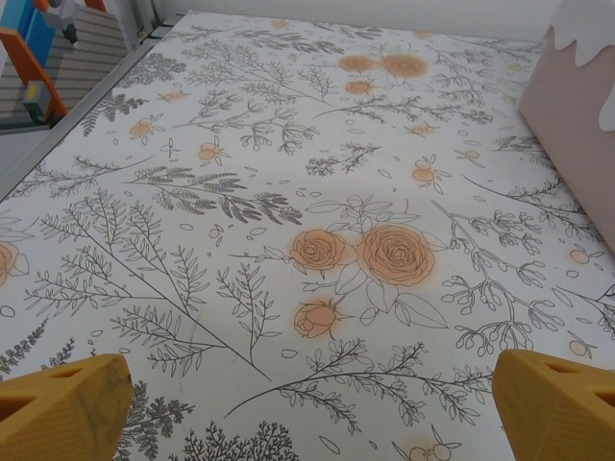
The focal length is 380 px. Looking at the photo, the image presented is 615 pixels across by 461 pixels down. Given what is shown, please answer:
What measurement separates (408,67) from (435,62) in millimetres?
27

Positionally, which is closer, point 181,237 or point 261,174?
point 181,237

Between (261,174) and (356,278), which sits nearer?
(356,278)

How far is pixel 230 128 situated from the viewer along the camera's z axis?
0.880 feet

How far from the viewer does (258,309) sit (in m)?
0.179

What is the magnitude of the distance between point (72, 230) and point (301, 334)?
0.141 m

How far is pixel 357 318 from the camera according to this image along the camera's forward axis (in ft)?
0.576

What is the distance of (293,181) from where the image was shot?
0.768ft

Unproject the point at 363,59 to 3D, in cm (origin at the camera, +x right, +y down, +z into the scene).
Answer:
(5.3, -15.1, 33.2)

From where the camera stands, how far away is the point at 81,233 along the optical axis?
20.8 cm

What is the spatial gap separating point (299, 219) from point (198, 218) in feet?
0.187

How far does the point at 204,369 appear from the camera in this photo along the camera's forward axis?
0.161 metres

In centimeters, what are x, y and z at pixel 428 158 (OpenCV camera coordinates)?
(8.2, -4.7, 24.7)

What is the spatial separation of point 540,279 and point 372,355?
0.098 meters

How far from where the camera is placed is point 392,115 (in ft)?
0.911

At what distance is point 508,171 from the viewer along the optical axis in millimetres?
240

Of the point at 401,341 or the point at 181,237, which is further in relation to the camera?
the point at 181,237

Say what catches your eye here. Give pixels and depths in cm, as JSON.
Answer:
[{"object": "white tissue box", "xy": [577, 134], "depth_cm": 21.5}]
